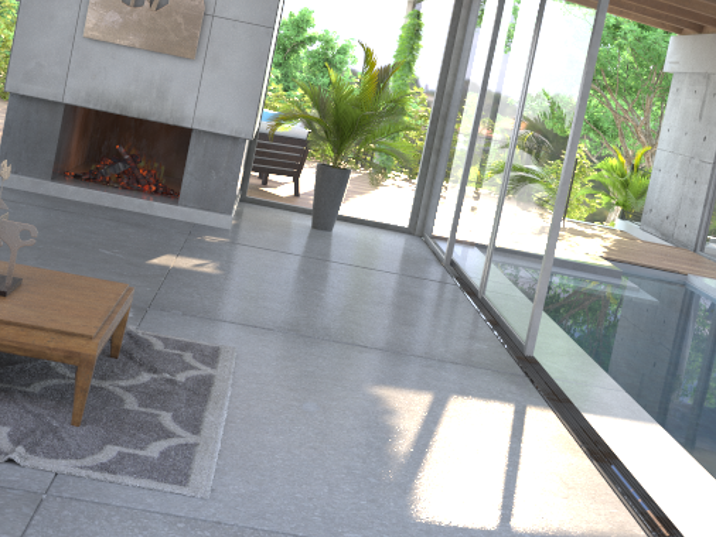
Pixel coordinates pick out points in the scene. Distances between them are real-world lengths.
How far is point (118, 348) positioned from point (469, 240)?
5.15 metres

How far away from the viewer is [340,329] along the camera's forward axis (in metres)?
7.38

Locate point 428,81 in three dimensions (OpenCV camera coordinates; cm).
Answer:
(71, -189, 1253)

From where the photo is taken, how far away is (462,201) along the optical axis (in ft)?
35.6

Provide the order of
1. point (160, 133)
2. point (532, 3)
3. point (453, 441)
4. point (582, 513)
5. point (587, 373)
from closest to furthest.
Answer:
point (582, 513) < point (453, 441) < point (587, 373) < point (532, 3) < point (160, 133)

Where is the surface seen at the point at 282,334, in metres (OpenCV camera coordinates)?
(-0.41, 0.36, 6.96)

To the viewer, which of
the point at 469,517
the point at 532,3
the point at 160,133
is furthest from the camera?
the point at 160,133

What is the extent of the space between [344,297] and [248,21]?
9.69ft

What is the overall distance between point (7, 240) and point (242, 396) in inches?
48.0

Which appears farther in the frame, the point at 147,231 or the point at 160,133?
the point at 160,133

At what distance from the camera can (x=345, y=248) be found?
10.8 meters

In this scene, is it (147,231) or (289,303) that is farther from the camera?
(147,231)

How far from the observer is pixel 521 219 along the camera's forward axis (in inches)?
336

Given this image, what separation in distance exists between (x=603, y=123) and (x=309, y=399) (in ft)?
108

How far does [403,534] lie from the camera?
429cm

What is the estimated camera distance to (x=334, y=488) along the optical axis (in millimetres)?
4620

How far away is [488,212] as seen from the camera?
978 cm

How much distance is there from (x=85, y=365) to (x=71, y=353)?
0.22 feet

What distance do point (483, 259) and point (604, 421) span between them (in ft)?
11.0

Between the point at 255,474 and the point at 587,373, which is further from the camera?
the point at 587,373

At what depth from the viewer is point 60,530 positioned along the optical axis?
378 cm

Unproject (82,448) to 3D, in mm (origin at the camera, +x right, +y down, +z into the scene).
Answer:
(-959, 625, 4477)

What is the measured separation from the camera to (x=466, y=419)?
595cm
